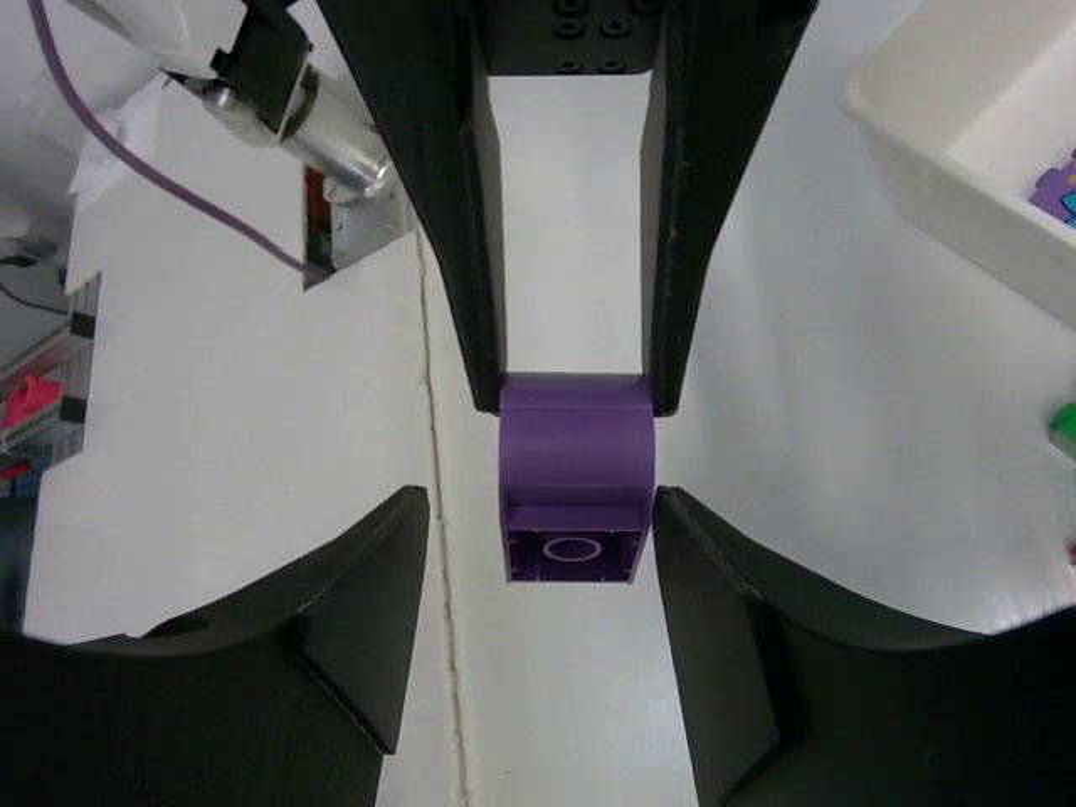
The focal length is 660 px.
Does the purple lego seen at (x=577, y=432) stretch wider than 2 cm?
Yes
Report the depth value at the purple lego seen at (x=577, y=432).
The camera is 13.5 cm from the purple lego seen at (x=577, y=432).
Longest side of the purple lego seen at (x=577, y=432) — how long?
I make the purple lego seen at (x=577, y=432) about 4.8 cm.
